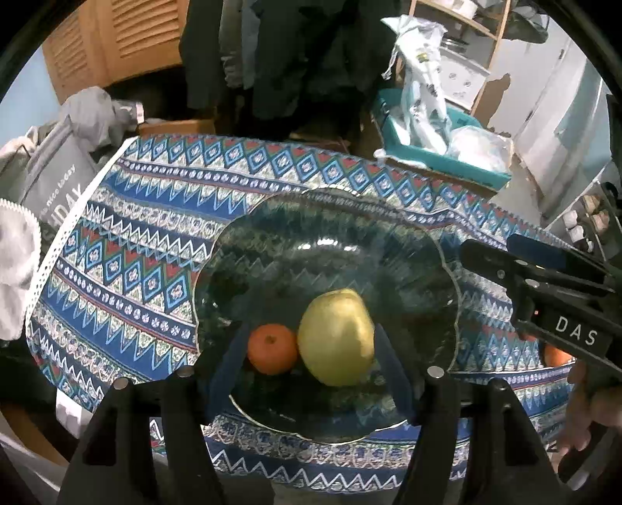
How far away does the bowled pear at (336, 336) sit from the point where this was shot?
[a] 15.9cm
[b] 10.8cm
[a] 15.9cm
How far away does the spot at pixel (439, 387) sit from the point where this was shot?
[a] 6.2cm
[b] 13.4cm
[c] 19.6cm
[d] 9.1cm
[a] 6.2cm
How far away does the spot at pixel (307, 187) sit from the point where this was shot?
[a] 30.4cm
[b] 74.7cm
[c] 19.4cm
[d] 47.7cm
[a] 30.4cm
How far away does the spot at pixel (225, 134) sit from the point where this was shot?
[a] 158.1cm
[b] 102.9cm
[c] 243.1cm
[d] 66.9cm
[d] 66.9cm
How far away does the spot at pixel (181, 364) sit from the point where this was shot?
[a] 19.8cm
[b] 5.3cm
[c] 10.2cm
[a] 19.8cm
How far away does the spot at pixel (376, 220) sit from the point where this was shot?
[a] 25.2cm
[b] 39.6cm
[a] 25.2cm
